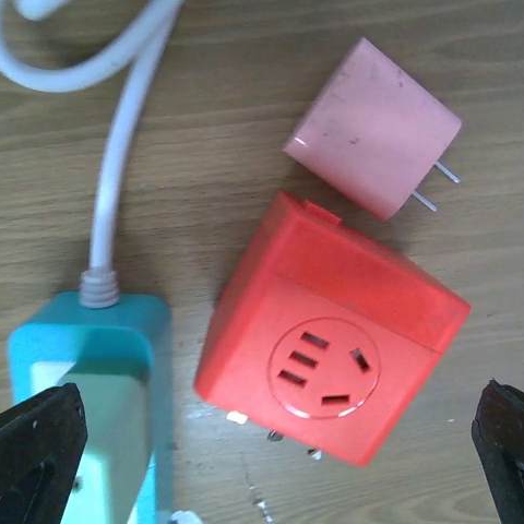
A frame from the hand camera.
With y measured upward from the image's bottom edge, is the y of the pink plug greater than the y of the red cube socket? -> yes
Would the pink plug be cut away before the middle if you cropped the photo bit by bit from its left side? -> no
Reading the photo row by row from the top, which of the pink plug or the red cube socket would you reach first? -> the pink plug
